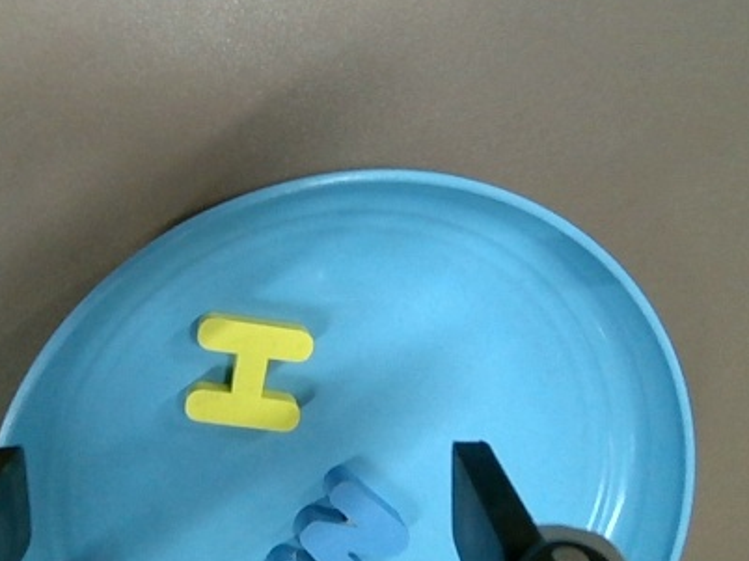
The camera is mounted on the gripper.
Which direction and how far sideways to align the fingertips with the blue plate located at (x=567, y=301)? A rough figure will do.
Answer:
92 mm to the right, approximately.
